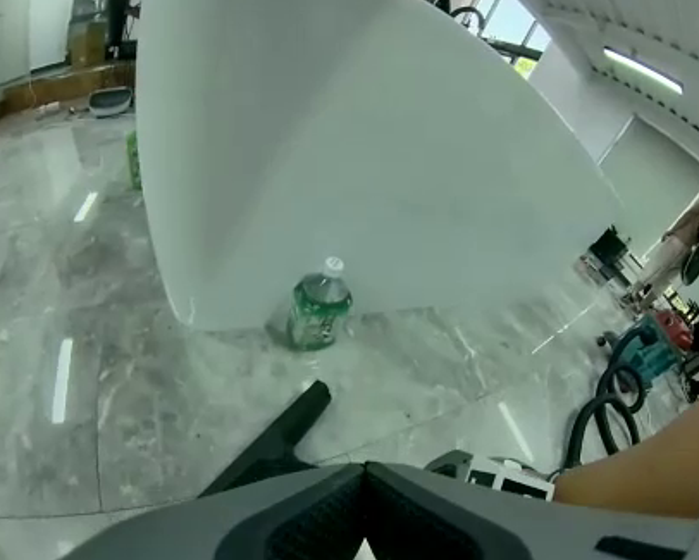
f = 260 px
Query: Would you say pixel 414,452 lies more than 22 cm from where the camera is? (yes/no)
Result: Yes.
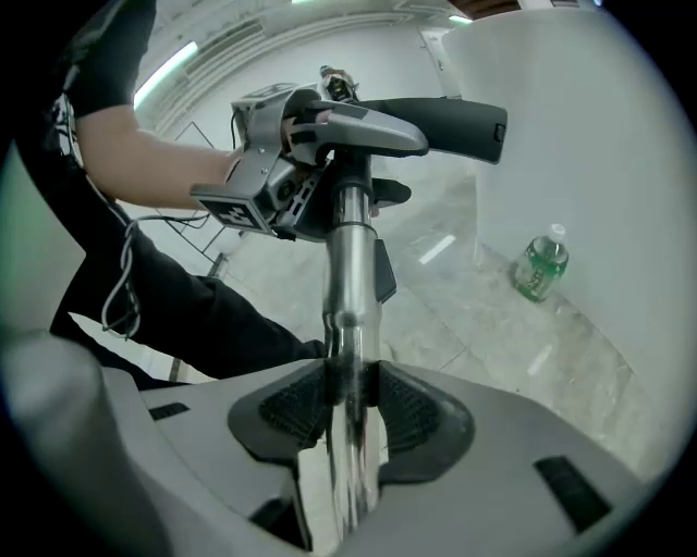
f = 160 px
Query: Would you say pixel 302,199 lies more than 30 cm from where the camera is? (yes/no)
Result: No.
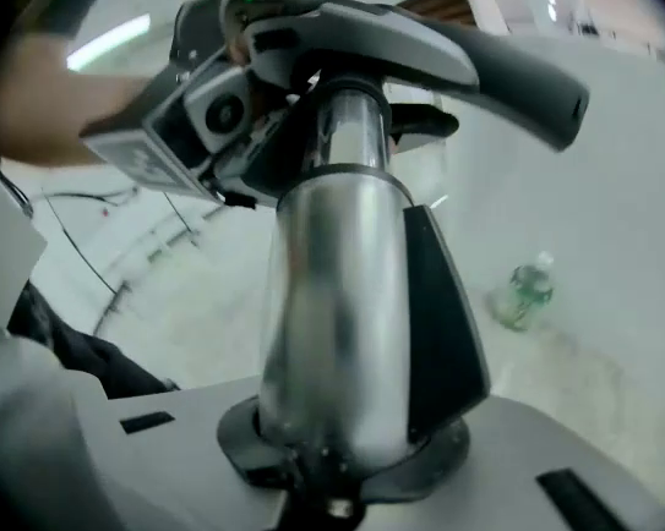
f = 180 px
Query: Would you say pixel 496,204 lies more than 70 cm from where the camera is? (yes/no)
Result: No.
